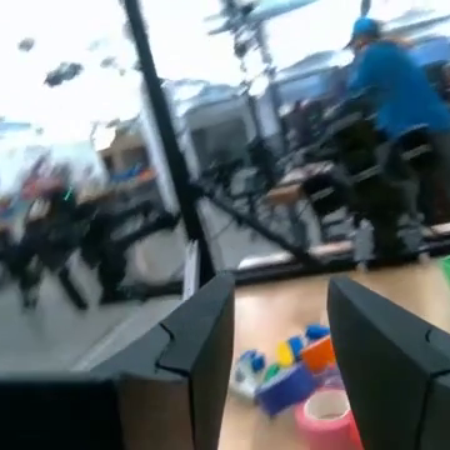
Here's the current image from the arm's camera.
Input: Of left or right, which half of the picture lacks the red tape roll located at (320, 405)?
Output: left
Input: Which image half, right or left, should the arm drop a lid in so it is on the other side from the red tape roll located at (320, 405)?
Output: left
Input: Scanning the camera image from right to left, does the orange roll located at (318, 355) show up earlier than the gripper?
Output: yes
